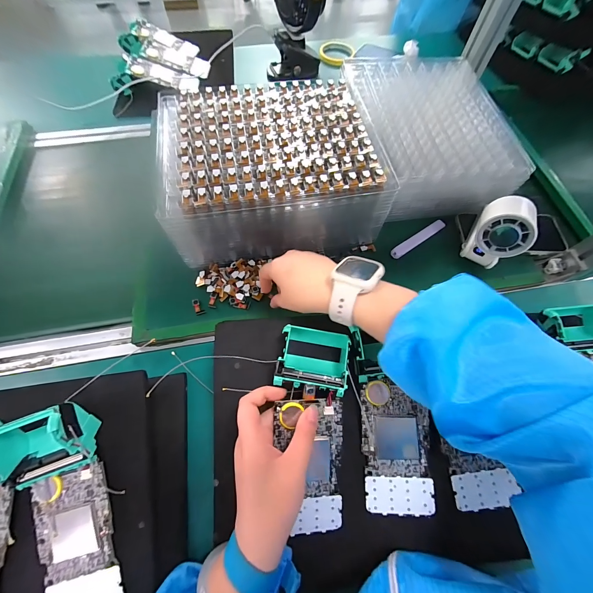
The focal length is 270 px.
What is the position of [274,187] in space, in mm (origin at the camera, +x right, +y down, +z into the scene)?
(-25, -127, 318)

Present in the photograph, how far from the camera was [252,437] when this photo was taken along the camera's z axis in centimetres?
22.9

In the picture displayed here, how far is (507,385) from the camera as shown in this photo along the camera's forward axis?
189 mm

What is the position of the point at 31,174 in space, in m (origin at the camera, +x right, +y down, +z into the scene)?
(-0.485, -0.224, 0.499)

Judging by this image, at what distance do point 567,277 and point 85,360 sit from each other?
68.8cm

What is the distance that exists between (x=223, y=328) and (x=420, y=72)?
55.3 cm

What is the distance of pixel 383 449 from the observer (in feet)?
0.904

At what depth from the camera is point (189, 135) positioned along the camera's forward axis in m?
0.347

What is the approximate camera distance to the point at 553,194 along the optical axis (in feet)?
1.573

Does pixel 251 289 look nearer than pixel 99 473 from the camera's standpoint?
No

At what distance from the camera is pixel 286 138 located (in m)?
0.354

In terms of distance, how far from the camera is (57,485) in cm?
25.2

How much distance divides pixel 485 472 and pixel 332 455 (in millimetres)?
158

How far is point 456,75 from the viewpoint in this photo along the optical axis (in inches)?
19.16

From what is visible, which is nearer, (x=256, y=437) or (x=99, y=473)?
(x=256, y=437)

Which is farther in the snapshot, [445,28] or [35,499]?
[445,28]

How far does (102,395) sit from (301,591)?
0.302 meters

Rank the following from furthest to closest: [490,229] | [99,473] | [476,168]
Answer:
[476,168] > [490,229] > [99,473]

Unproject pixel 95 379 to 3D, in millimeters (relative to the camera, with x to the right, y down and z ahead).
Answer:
(-206, 85, 279)

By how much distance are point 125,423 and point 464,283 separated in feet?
1.091

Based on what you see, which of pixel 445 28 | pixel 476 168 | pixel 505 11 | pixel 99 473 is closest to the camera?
pixel 99 473

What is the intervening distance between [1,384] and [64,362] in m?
0.083

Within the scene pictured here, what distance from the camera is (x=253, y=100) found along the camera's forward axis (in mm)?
382
